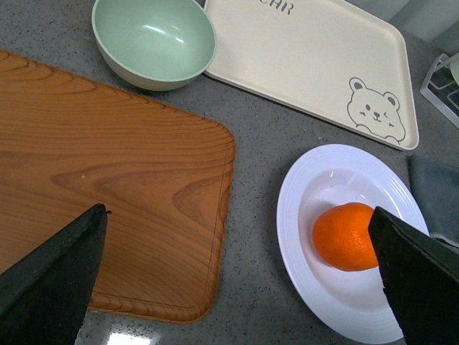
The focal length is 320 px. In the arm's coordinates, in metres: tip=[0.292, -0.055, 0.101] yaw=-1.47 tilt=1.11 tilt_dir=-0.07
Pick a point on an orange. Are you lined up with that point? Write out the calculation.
Orange: pixel (342, 241)
Spot straight below the gripper: (133, 302)
Gap right in the image: about 0.194 m
Gap up in the image: about 0.061 m
Image right, in the arm's axes = (cos(yaw), sin(yaw)) = (cos(-1.47), sin(-1.47)) = (0.101, -0.995)
Image up, in the arm's axes = (-sin(yaw), cos(yaw)) = (0.995, 0.101)
Move = gap right * image right + gap up * image up = 0.194 * (0.101, -0.995) + 0.061 * (0.995, 0.101) = (0.080, -0.187) m
Goal = tip + move = (0.292, -0.055) + (0.080, -0.187) = (0.372, -0.242) m
Length of the move = sqrt(0.080^2 + (-0.187)^2) = 0.203 m
Lined up (within 0.02 m)? 0.203 >= 0.02, so no
